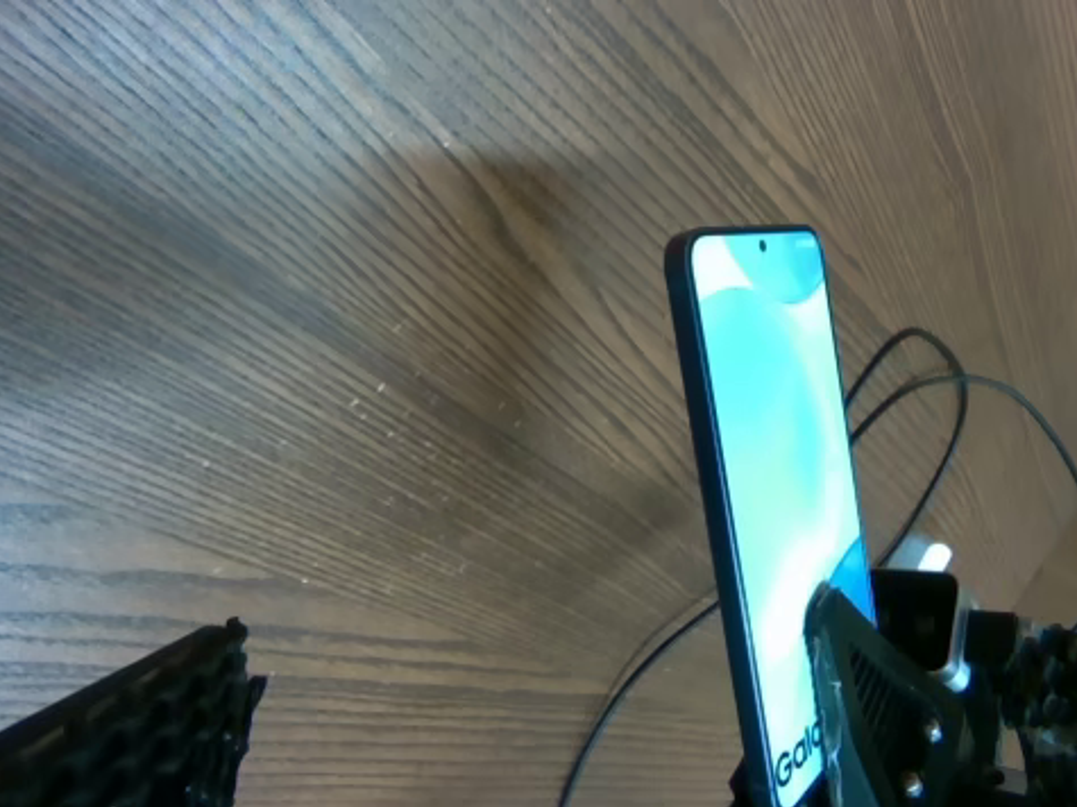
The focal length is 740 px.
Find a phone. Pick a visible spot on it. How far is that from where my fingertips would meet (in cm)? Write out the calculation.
Where the fingertips would meet: pixel (601, 670), depth ≈ 9.5 cm
Phone: pixel (747, 273), depth ≈ 19.7 cm
Ahead = object depth - fingertip depth = 19.7 - 9.5 = 10.2 cm
Right of the fingertips ≈ 3.8 cm
Down from the fingertips ≈ -7.0 cm
Total distance = √(ahead² + right² + down²) = √(10.2² + 3.8² + (-7.0)²) = 12.9 cm
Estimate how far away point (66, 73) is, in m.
0.183
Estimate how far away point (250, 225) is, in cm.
22.1
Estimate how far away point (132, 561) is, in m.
0.238
